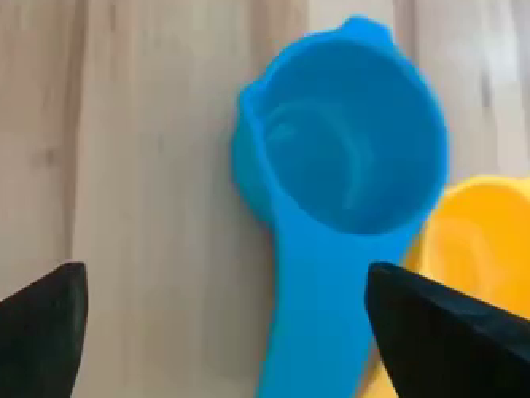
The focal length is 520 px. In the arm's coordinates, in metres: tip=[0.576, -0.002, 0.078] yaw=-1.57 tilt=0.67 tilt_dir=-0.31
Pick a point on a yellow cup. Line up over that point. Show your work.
Yellow cup: pixel (492, 250)
Spot straight below the gripper: (168, 301)
Offset right in the picture ~ 0.128 m
Offset up in the picture ~ 0.021 m
Picture right, in the arm's axes = (cos(yaw), sin(yaw)) = (cos(-1.57), sin(-1.57)) = (0.001, -1.000)
Picture up, in the arm's axes = (-sin(yaw), cos(yaw)) = (1.000, 0.001)
Move = offset right * picture right + offset up * picture up = 0.128 * (0.001, -1.000) + 0.021 * (1.000, 0.001) = (0.021, -0.128) m
New position = tip + move = (0.576, -0.002) + (0.021, -0.128) = (0.597, -0.130) m
Distance to move = sqrt(0.021**2 + (-0.128)**2) = 0.130 m
Lined up before moving (within 0.02 m)? 0.130 >= 0.02, so no
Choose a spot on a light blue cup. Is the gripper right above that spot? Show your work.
Light blue cup: pixel (339, 142)
Spot straight below the gripper: (168, 301)
Offset right in the picture ~ 0.063 m
Offset up in the picture ~ 0.061 m
Picture right, in the arm's axes = (cos(yaw), sin(yaw)) = (cos(-1.57), sin(-1.57)) = (0.001, -1.000)
Picture up, in the arm's axes = (-sin(yaw), cos(yaw)) = (1.000, 0.001)
Move = offset right * picture right + offset up * picture up = 0.063 * (0.001, -1.000) + 0.061 * (1.000, 0.001) = (0.061, -0.063) m
New position = tip + move = (0.576, -0.002) + (0.061, -0.063) = (0.637, -0.065) m
Distance to move = sqrt(0.061**2 + (-0.063)**2) = 0.088 m
Lined up (within 0.02 m)? 0.088 >= 0.02, so no
